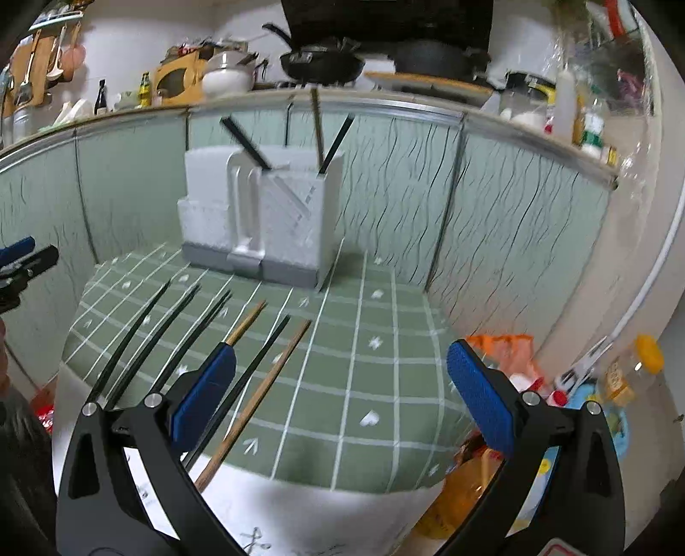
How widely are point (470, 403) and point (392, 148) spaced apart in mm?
601

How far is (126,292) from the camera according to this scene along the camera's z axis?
30.8 cm

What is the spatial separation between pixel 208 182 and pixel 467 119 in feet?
1.744

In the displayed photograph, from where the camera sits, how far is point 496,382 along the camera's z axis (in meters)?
0.075

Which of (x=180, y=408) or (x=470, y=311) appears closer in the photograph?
(x=180, y=408)

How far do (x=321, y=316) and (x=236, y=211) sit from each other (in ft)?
0.598

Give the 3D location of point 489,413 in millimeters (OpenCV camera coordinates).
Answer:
(50, 47, 69)

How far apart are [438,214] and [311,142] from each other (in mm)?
377

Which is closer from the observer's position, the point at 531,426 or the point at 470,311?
the point at 531,426

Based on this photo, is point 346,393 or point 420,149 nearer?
point 346,393

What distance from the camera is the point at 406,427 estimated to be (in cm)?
20.6

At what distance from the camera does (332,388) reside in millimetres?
241

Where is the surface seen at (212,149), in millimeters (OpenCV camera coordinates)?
(-190, -186, 331)

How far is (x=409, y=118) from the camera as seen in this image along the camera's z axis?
0.517 meters

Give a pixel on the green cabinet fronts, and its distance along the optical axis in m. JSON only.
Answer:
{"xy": [492, 214], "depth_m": 0.531}

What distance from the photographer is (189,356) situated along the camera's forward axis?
0.243 m

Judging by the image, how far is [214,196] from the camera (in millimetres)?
342

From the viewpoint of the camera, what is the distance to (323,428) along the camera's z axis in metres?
0.202

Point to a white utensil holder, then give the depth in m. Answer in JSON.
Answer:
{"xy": [300, 223], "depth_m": 0.317}

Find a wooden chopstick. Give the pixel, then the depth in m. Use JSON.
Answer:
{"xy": [246, 323], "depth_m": 0.292}
